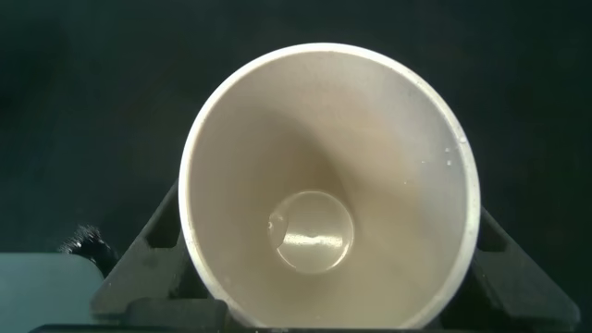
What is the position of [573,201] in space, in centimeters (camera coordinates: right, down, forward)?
(22.1, 2.5, 23.4)

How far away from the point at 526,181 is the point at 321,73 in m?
0.24

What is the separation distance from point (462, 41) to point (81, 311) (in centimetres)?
38.7

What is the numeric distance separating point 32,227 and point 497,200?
0.37 meters

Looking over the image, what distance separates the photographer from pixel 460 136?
0.08m

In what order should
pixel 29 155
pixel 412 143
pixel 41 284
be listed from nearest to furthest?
pixel 412 143 → pixel 41 284 → pixel 29 155

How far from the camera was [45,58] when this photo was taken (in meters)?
0.29

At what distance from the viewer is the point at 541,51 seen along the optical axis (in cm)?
27.9

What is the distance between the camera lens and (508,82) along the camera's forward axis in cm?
26.9

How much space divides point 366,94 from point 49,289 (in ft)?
0.83

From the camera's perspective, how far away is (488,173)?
0.798ft

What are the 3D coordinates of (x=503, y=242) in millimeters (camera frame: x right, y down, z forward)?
(57, 20, 80)

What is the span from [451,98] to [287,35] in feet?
0.54

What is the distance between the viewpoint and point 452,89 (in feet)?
0.88

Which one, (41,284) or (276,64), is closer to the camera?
(276,64)

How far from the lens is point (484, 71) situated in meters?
0.27

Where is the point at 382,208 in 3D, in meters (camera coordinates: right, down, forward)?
(0.036, 0.016, 0.123)

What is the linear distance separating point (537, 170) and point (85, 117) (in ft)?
1.28

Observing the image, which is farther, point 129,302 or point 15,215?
point 15,215

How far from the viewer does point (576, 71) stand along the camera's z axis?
0.27 metres

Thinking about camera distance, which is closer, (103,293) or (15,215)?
(103,293)

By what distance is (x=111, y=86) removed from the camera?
0.28 m

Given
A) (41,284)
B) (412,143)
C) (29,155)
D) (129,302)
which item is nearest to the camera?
(129,302)
